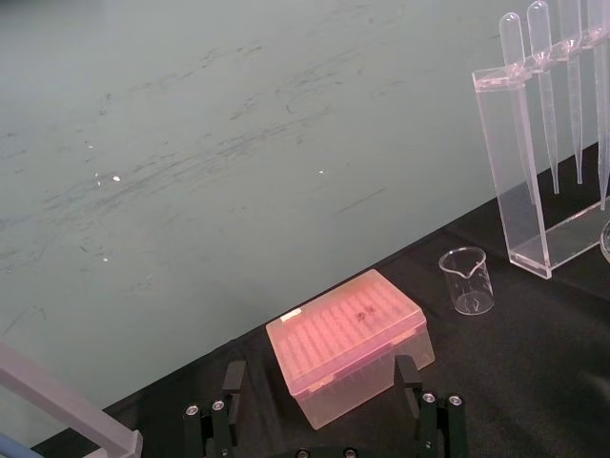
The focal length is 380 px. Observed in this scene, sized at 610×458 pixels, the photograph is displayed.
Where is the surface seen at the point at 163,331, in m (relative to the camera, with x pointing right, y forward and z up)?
(-0.263, 0.685, -0.186)

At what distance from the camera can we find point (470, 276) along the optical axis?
0.33m

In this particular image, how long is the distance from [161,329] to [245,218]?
10.05 inches

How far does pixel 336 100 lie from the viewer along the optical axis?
0.65m

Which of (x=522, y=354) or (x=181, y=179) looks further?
(x=181, y=179)

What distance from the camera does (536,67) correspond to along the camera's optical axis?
0.30m

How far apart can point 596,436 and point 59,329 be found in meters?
0.72

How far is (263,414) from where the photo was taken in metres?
0.34

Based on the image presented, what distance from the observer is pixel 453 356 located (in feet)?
1.03

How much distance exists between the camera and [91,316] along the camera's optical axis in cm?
63.9

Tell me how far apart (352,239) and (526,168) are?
1.466ft

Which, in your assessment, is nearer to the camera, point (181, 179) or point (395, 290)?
point (395, 290)

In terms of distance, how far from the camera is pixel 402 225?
765 millimetres

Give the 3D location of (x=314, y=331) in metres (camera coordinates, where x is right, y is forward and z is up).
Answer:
(0.005, 0.335, -0.091)

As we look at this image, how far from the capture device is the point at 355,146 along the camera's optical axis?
2.251ft

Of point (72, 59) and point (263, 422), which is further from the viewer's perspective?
point (72, 59)

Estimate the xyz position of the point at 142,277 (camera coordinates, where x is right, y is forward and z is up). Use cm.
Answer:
(-28.3, 64.3, -8.2)

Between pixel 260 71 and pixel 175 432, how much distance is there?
0.51m

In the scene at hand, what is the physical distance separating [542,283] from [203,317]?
55.4 cm

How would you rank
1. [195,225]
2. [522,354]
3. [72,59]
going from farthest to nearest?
1. [195,225]
2. [72,59]
3. [522,354]

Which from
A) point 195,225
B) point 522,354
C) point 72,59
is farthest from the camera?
point 195,225

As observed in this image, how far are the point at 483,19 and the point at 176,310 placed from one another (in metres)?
0.77

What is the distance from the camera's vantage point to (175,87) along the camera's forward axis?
57.0 cm
